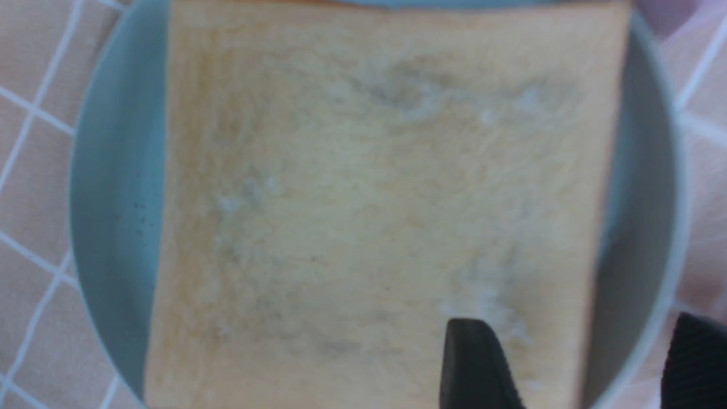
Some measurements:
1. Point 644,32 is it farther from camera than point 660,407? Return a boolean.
true
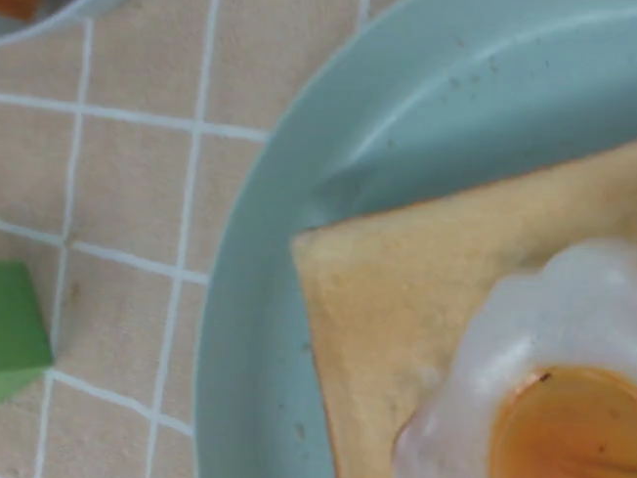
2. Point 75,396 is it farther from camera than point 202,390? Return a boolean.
true
